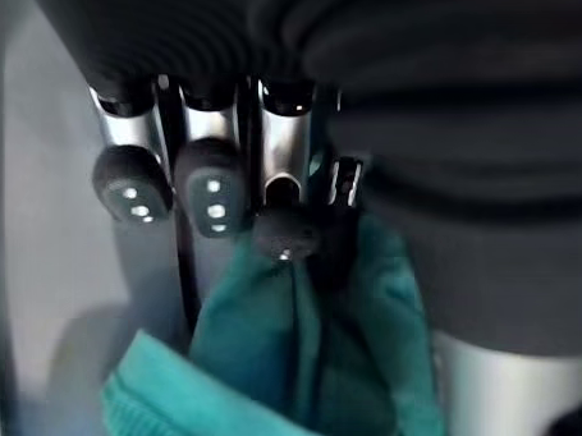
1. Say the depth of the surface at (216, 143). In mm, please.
approx. 108 mm
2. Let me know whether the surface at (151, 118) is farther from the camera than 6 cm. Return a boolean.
true
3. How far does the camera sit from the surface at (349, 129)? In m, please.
approx. 0.071 m
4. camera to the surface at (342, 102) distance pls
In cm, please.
approx. 7.5 cm
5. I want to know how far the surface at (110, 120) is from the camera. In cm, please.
approx. 11.0 cm
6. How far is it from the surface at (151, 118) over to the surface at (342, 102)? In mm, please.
approx. 61 mm
